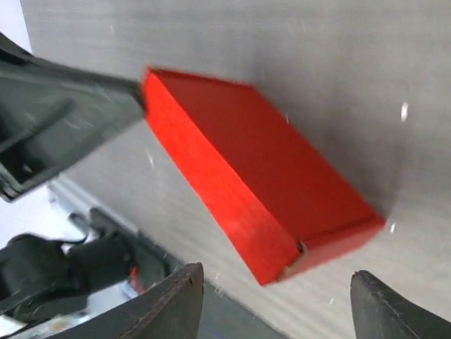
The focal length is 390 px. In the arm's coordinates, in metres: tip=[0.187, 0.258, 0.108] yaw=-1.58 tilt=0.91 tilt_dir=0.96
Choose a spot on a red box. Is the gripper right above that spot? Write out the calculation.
Red box: pixel (289, 213)
Where the gripper would land: (305, 261)
Offset right in the picture ≈ -0.017 m
Offset up in the picture ≈ 0.014 m
Picture right, in the arm's axes = (cos(yaw), sin(yaw)) = (cos(-1.58), sin(-1.58)) = (-0.009, -1.000)
Picture up, in the arm's axes = (-sin(yaw), cos(yaw)) = (1.000, -0.009)
Move = offset right × picture right + offset up × picture up = -0.017 × (-0.009, -1.000) + 0.014 × (1.000, -0.009) = (0.014, 0.017) m
Goal = tip + move = (0.187, 0.258) + (0.014, 0.017) = (0.201, 0.275) m
Length of the move = √(0.014² + 0.017²) = 0.022 m
Lined up (within 0.02 m)? 0.022 ≥ 0.02, so no
